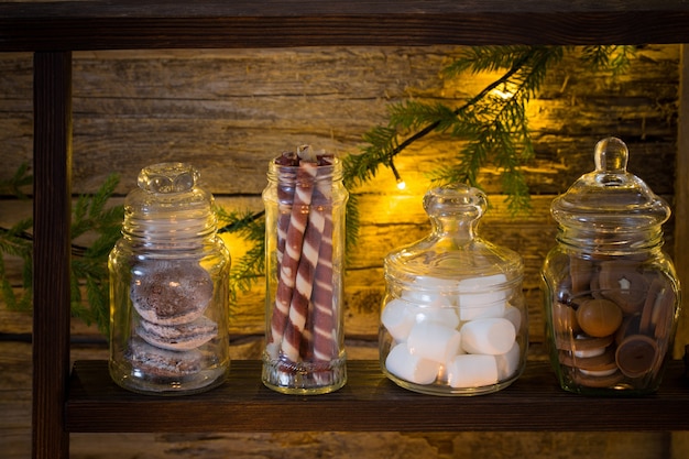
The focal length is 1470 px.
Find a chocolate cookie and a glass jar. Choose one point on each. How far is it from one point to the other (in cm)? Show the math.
Chocolate cookie: at (171, 291), depth ≈ 105.7 cm
Glass jar: at (609, 281), depth ≈ 105.3 cm
Difference in the image plane ≈ 31.5 cm
Depth difference = 105.7 − 105.3 = 0.4 cm
Distance = √(difference in the image plane² + depth difference²) = √(31.5² + 0.4²) = 31.5 cm
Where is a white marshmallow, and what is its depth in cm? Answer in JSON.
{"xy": [488, 336], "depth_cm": 105.1}
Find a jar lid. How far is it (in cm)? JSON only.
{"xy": [455, 243], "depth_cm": 109.6}
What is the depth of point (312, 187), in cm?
106.8
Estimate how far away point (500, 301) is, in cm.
107.4
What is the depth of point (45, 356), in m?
1.071
